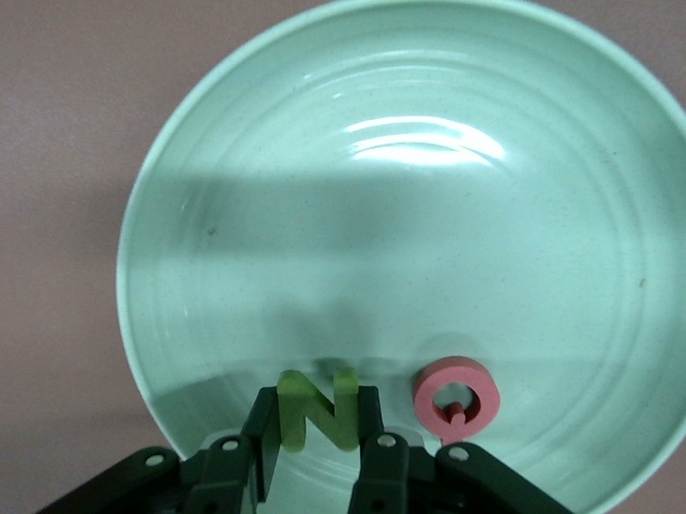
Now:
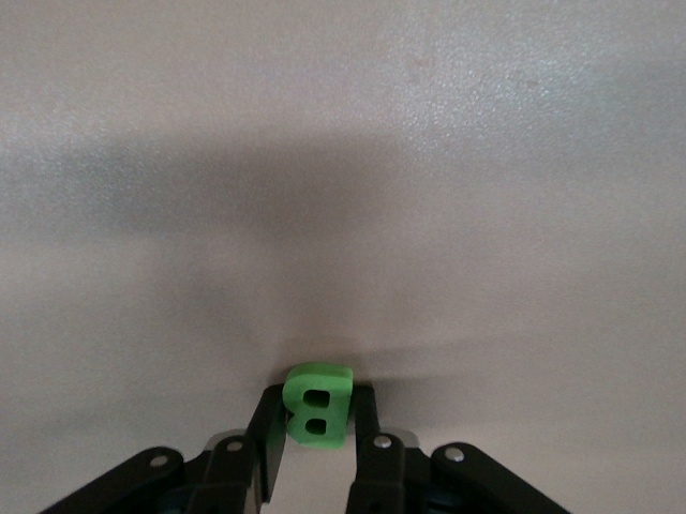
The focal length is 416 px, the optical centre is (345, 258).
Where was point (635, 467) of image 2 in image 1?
out of view
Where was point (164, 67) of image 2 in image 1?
out of view
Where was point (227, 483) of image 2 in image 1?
on the gripper
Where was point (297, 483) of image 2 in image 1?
out of view
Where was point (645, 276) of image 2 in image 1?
out of view
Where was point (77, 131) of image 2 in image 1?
out of view
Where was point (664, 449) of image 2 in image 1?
out of view
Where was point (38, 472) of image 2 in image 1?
out of view
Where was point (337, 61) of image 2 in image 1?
out of view
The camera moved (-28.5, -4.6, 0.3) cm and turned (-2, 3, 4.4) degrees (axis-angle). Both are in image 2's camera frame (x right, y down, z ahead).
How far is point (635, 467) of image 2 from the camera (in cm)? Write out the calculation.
Same point in image 1: out of view, so can't triangulate
Estimated depth ≈ 16.5 cm
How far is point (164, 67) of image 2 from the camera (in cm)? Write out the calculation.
Same point in image 1: out of view, so can't triangulate
Estimated depth ≈ 12.6 cm
